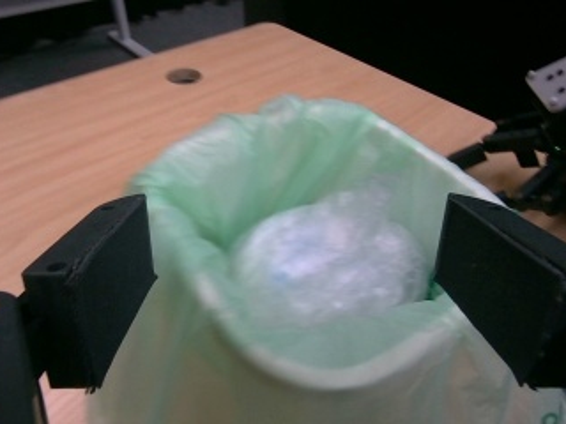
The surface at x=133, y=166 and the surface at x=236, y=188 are 196 millimeters apart.
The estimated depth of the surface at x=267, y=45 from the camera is 634 millimeters.
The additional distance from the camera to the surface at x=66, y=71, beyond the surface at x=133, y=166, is 1413 millimeters.
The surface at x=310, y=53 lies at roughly 624 millimeters from the camera.
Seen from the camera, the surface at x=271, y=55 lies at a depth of 606 millimeters.
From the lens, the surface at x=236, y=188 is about 247 millimeters away.
